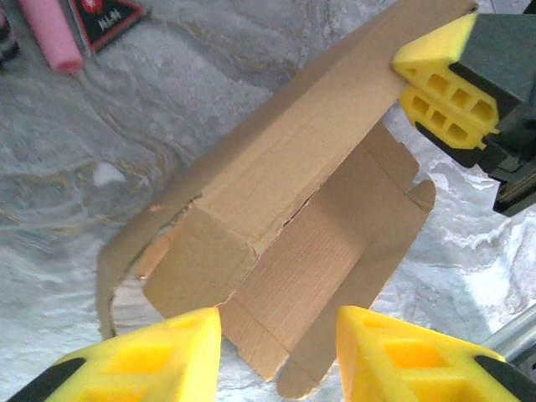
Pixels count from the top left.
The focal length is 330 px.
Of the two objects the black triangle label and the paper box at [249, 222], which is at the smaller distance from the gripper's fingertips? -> The paper box.
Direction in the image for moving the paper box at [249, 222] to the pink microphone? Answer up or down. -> Up.
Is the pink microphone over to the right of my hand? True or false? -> False.
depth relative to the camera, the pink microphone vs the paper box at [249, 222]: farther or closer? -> Farther.
